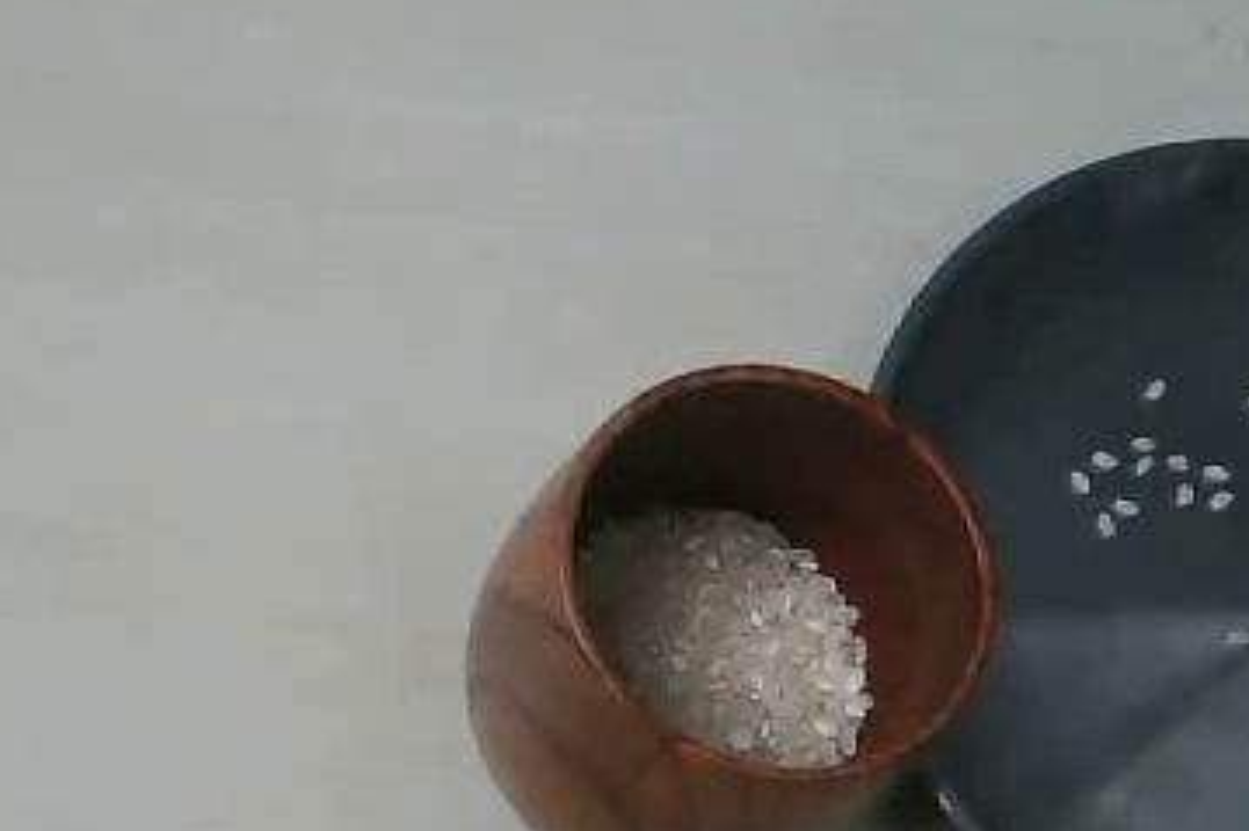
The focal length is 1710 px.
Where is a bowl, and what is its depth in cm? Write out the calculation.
Location: (676, 818)
Edge pixels: (558, 475), (892, 784)
Apparent size = sqrt((892 - 558)^2 + (784 - 475)^2) = 455 px
Physical size ≈ 6.5 cm
Distance from the camera = focal length * physical size / apparent size = 1710 * 6.5 / 455 = 24.4 cm
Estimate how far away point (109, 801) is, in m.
0.30
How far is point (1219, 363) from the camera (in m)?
0.36
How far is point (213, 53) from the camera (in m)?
0.36
